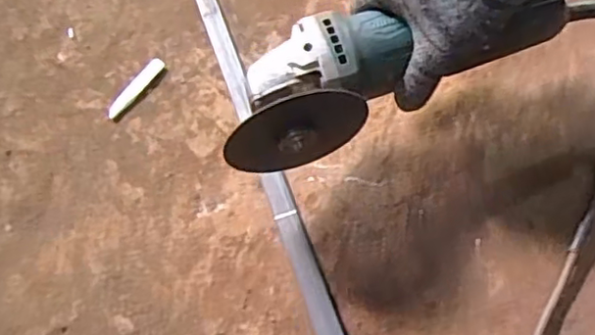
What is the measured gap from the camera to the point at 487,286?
469 mm

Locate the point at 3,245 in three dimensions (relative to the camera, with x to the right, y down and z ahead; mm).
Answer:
(-240, 64, 541)

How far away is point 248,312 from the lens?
1.603ft

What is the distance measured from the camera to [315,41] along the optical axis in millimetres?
439

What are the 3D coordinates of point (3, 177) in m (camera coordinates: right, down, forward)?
(-0.251, 0.009, 0.567)

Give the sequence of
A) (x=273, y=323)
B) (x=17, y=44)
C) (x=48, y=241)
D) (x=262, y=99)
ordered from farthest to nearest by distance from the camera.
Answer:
(x=17, y=44) > (x=48, y=241) > (x=273, y=323) > (x=262, y=99)

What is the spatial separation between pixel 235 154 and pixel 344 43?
10.6 centimetres

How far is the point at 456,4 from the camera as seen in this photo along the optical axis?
0.41 meters

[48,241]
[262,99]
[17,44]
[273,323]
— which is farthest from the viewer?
[17,44]

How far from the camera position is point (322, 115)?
424 millimetres

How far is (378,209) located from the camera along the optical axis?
0.50 meters

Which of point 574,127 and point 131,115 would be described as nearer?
point 574,127

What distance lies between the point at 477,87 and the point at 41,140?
0.38 m

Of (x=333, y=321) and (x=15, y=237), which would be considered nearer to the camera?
(x=333, y=321)

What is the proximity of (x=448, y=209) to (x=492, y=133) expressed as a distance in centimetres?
7.7

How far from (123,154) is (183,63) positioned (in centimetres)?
10.1

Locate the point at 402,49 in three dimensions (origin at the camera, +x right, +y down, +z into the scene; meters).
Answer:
(0.073, -0.083, 0.442)

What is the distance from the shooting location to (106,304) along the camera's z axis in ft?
1.66

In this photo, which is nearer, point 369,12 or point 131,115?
point 369,12

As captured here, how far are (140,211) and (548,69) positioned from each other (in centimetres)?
36.3

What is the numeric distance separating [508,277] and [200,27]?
35.8 cm

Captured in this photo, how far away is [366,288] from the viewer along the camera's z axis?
48.1 centimetres

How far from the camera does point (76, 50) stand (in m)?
0.61
